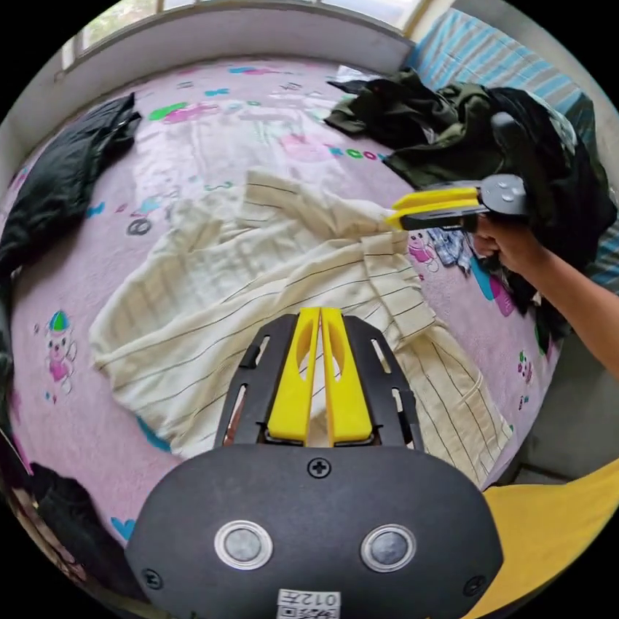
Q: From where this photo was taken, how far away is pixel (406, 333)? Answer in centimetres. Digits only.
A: 24.7
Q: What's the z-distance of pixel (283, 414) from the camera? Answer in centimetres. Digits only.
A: 6.7
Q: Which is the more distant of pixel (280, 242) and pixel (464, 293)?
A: pixel (464, 293)
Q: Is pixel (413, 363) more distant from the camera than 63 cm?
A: Nope
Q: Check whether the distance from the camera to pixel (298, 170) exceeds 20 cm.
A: Yep
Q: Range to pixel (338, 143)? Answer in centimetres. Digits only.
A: 39.3
